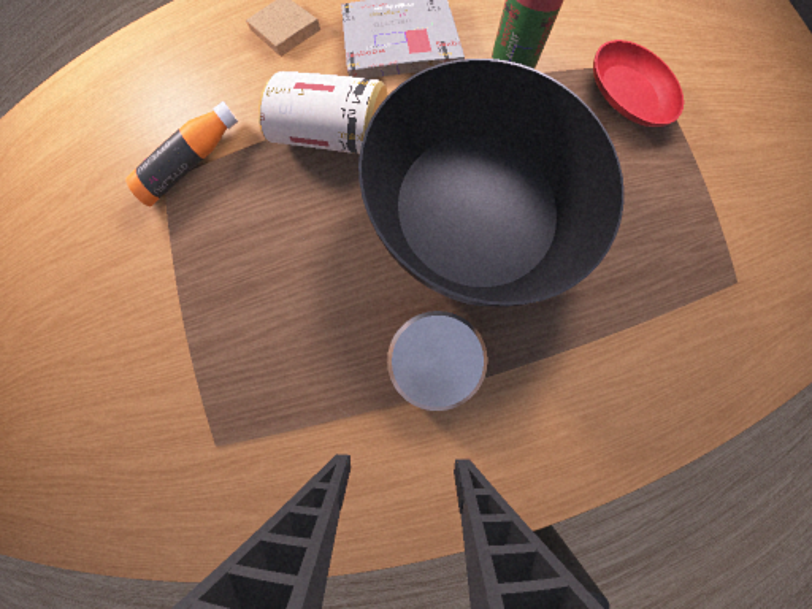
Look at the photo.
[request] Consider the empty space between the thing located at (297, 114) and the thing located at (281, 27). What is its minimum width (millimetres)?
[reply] 75
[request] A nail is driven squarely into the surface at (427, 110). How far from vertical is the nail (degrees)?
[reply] 76
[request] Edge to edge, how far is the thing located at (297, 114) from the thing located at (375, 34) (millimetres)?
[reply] 32
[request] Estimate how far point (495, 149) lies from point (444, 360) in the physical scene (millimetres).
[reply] 216
